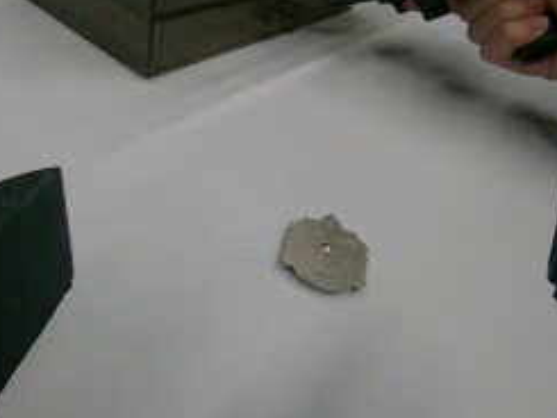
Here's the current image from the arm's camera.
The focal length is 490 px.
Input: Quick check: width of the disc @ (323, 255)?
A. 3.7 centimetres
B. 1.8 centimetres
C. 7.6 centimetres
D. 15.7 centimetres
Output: A. 3.7 centimetres
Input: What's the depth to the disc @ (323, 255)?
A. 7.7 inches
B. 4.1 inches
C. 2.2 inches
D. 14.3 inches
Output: A. 7.7 inches
